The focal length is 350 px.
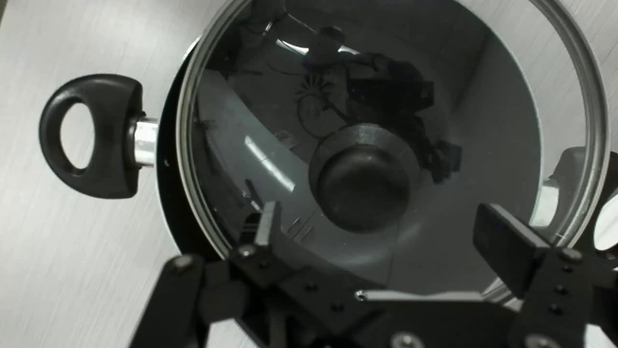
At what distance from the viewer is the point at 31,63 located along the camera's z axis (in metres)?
0.333

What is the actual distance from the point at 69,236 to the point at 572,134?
0.510 meters

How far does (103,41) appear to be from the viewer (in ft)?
1.067

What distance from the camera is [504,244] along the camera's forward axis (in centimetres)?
13.8

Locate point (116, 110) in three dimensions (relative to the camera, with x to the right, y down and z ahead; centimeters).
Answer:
(-12.8, -4.3, 23.4)

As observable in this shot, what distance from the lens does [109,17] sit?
32.0 cm

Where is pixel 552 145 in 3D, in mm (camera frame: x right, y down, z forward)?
(227, -28, 333)

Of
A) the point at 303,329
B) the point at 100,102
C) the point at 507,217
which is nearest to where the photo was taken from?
the point at 303,329

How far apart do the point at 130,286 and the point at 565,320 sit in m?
0.407

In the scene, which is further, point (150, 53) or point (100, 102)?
point (150, 53)

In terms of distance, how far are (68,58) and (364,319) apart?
1.223ft

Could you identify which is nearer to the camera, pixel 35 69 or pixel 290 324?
pixel 290 324

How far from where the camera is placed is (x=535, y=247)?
0.124 meters

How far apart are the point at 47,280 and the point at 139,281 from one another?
0.336 ft

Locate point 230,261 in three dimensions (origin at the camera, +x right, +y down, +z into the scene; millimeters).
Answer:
(-25, 27, 112)

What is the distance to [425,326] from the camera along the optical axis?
0.087 metres

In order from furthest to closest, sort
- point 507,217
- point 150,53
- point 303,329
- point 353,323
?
point 150,53 > point 507,217 > point 303,329 > point 353,323

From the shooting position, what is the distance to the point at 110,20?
0.320 m

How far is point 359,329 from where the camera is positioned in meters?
0.076

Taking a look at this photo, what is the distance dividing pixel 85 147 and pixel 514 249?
1.225 ft

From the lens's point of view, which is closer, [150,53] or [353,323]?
[353,323]

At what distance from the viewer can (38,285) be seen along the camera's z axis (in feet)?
1.278

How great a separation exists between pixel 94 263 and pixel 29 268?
2.90 inches
